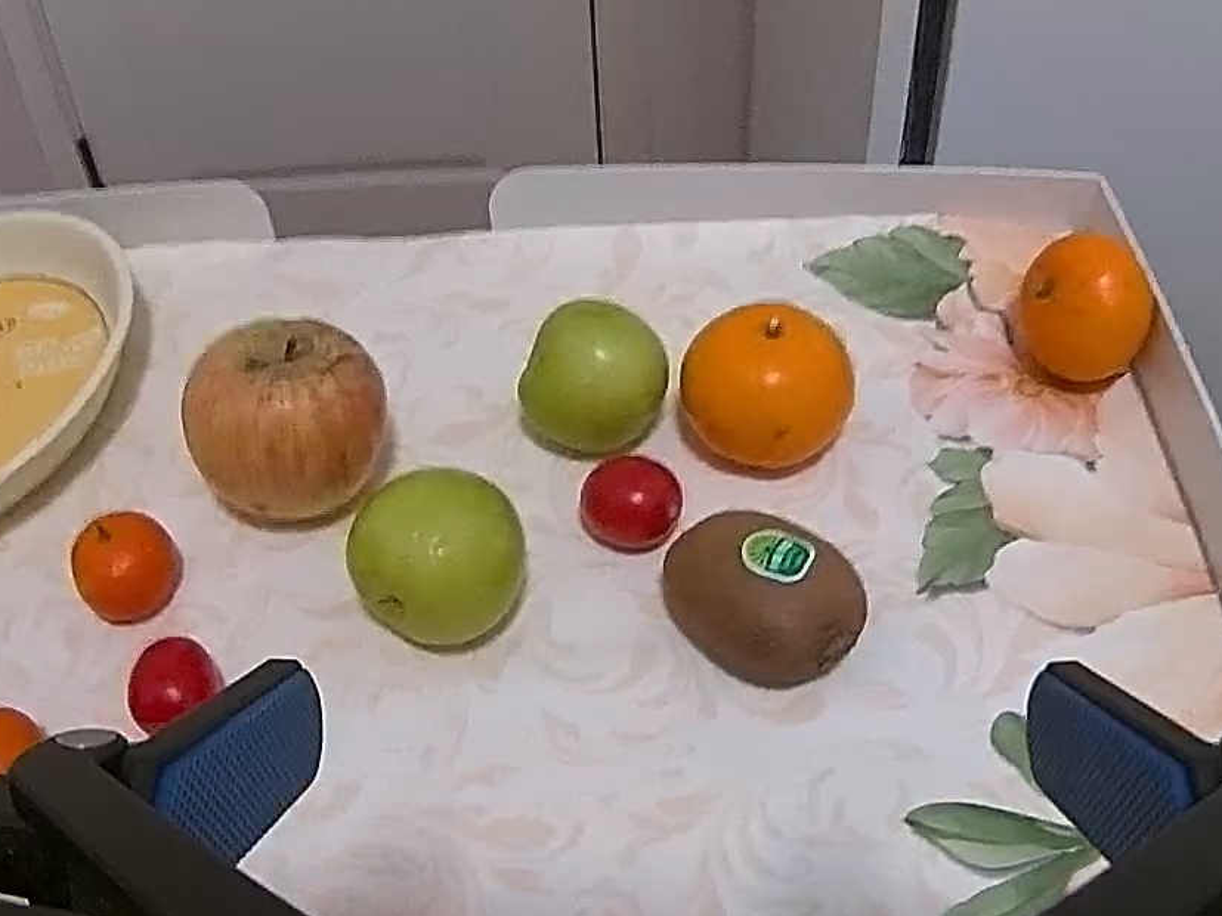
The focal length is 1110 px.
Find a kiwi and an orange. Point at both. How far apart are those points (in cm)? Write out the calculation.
Kiwi: at (754, 593), depth ≈ 31.7 cm
Orange: at (763, 378), depth ≈ 36.8 cm
Offset in the image plane ≈ 6.4 cm
Depth offset = 36.8 - 31.7 = 5.1 cm
Total distance = sqrt(offset in the image plane^2 + depth offset^2) = sqrt(6.4^2 + 5.1^2) = 8.2 cm
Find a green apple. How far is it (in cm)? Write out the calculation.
Location: (433, 545)
Edges: (435, 469), (435, 647)
Span in pixels = 647 - 469 = 178 px
Physical span ≈ 5.5 cm
Distance = focal length * physical span / span in pixels = 1110 * 5.5 / 178 = 34.3 cm
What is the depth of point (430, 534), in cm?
32.0
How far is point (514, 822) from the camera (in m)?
0.30
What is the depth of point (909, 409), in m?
0.41
